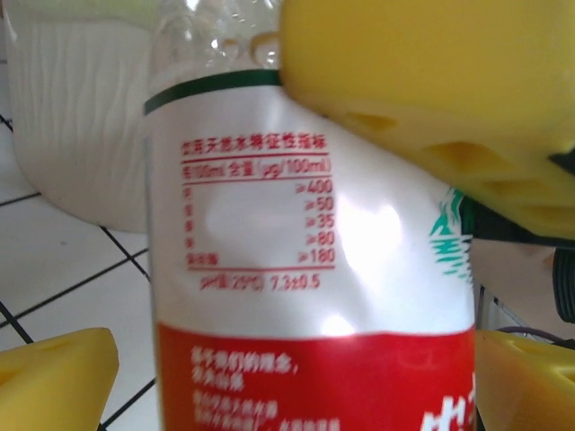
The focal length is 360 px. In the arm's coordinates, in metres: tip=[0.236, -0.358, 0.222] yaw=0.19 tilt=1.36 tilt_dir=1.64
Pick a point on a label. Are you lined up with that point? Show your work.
Label: pixel (269, 224)
Where the gripper would land, going straight down: (291, 346)
Offset right in the image ≈ -0.027 m
Offset up in the image ≈ -0.008 m, ignoring height (the point only appears above the landing spot because of the viewpoint)
Image right, in the arm's axes = (cos(yaw), sin(yaw)) = (cos(0.19), sin(0.19)) = (0.982, 0.189)
Image up, in the arm's axes = (-sin(yaw), cos(yaw)) = (-0.189, 0.982)
Move = offset right * image right + offset up * image up = -0.027 * (0.982, 0.189) + (-0.008) * (-0.189, 0.982) = (-0.025, -0.013) m
Goal = tip + move = (0.236, -0.358) + (-0.025, -0.013) = (0.211, -0.371) m
Distance to move = sqrt((-0.025)^2 + (-0.013)^2) = 0.028 m
Lined up (within 0.02 m)? 0.028 >= 0.02, so no
